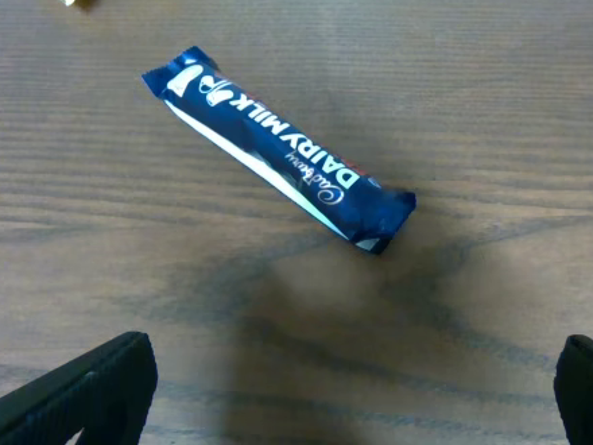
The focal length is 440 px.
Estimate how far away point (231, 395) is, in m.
0.18
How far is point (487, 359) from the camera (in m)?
0.19
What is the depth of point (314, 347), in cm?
18.8
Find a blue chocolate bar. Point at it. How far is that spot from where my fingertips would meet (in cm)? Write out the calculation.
Where the fingertips would meet: at (347, 358), depth: about 9.5 cm
Blue chocolate bar: at (363, 209), depth: about 19.1 cm
Forward = object depth - fingertip depth = 19.1 - 9.5 = 9.6 cm
Right of the fingertips: about 0.6 cm
Down from the fingertips: about -3.1 cm
Distance = sqrt(forward^2 + right^2 + down^2) = sqrt(9.6^2 + 0.6^2 + (-3.1)^2) = 10.1 cm
